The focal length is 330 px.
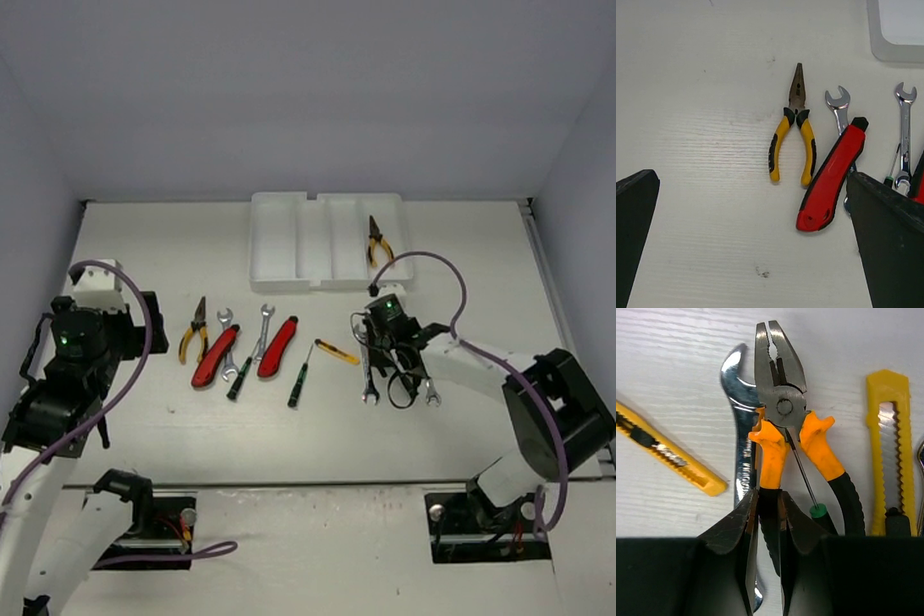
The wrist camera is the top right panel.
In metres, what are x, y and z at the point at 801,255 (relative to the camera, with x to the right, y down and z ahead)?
(0.036, 0.115, 0.380)

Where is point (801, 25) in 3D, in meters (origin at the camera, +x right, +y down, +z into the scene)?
(0.045, -0.183, 0.463)

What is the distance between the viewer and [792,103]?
1.372 feet

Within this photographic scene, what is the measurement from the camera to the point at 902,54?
1.427 ft

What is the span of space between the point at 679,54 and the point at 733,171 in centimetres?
18.1

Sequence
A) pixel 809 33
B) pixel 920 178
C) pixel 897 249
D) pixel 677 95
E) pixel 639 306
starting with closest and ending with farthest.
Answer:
1. pixel 897 249
2. pixel 639 306
3. pixel 920 178
4. pixel 677 95
5. pixel 809 33

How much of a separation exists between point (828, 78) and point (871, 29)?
9.9 cm

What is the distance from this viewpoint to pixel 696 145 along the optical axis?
411mm

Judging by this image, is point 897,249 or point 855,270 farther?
point 855,270

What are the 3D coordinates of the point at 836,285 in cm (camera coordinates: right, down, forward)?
(7.4, 14.6, 37.3)

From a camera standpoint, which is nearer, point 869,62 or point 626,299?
point 626,299

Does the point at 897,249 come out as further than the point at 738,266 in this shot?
No

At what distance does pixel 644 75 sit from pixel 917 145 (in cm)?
36.8

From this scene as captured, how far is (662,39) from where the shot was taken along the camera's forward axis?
450 millimetres

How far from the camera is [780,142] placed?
0.41 m

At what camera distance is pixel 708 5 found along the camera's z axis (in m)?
0.47

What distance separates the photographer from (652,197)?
144 millimetres

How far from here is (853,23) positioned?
0.47 meters

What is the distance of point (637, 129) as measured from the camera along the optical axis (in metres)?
0.41

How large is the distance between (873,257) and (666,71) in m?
0.39

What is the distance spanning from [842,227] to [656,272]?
0.22m

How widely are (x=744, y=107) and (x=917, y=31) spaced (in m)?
0.27

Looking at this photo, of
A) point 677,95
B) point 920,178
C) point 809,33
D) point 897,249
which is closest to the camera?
point 897,249
